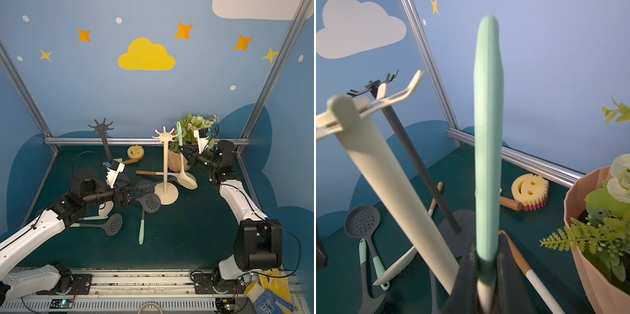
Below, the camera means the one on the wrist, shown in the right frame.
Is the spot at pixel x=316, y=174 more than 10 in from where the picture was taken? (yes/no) Yes
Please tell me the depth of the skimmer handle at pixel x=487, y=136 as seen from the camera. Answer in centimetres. 6.3
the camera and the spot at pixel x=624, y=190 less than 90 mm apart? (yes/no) No
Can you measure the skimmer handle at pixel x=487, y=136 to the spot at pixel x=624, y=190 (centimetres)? 18.5
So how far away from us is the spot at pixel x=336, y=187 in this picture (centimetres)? 71.2
